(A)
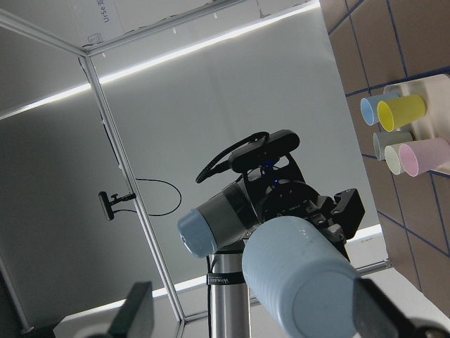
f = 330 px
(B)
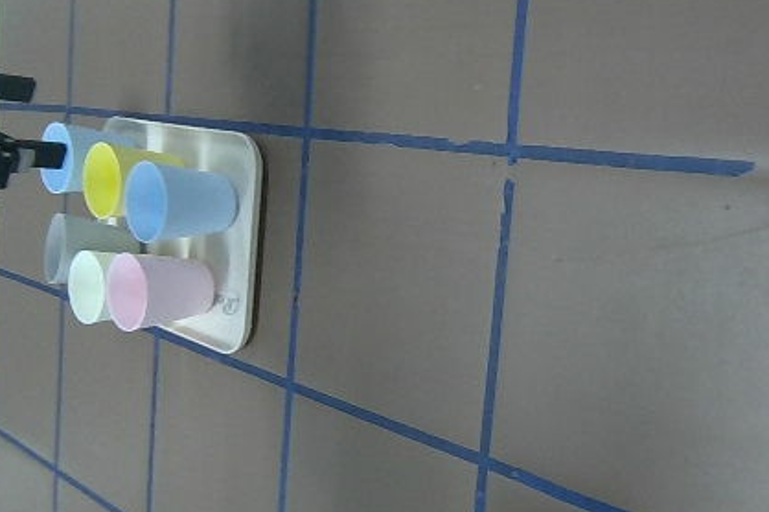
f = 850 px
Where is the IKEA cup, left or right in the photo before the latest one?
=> right
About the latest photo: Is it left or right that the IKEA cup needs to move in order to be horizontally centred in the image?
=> right
